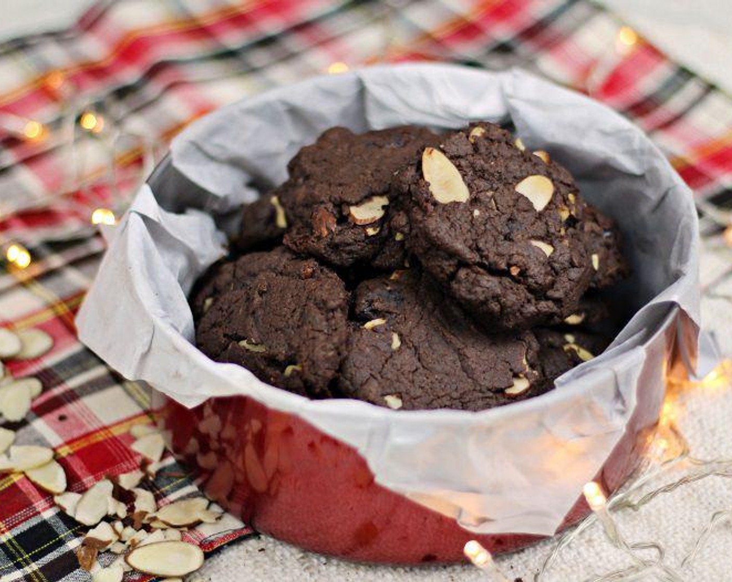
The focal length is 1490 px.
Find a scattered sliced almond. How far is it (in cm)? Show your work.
Pixel: (166, 558)
Edges: (125, 559), (203, 558)
Apparent size = sqrt((203 - 125)^2 + (559 - 558)^2) = 78 px
Physical size ≈ 2.3 cm
Depth = focal length * physical size / apparent size = 1490 * 2.3 / 78 = 43.9 cm
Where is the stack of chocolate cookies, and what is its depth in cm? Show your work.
Pixel: (416, 272)
Edges: (194, 292), (622, 257)
Apparent size = sqrt((622 - 194)^2 + (292 - 257)^2) = 429 px
Physical size ≈ 12.3 cm
Depth = focal length * physical size / apparent size = 1490 * 12.3 / 429 = 42.7 cm
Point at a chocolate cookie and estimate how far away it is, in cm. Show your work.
Pixel: (499, 228)
Edges: (438, 148), (566, 316)
Apparent size = sqrt((566 - 438)^2 + (316 - 148)^2) = 211 px
Physical size ≈ 6.0 cm
Depth = focal length * physical size / apparent size = 1490 * 6.0 / 211 = 42.4 cm
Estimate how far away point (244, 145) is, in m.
0.50
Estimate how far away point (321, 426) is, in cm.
39.0
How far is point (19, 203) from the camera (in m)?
0.56
